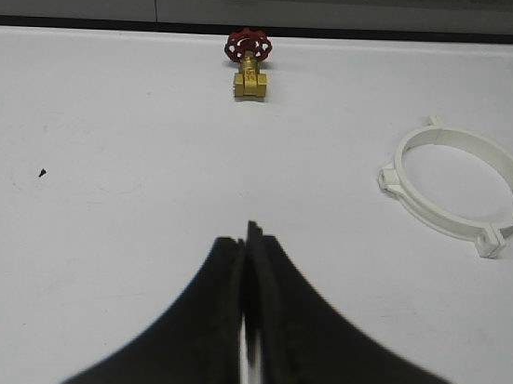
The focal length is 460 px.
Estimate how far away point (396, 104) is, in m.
0.502
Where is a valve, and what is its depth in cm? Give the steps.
Position in the image: (248, 47)
Edge pixels: (246, 95), (248, 29)
Apparent size = sqrt((248 - 246)^2 + (95 - 29)^2) = 66 px
Physical size ≈ 7.2 cm
Depth = focal length * physical size / apparent size = 460 * 7.2 / 66 = 50.2 cm
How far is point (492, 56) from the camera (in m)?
0.573
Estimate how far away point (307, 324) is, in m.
0.077
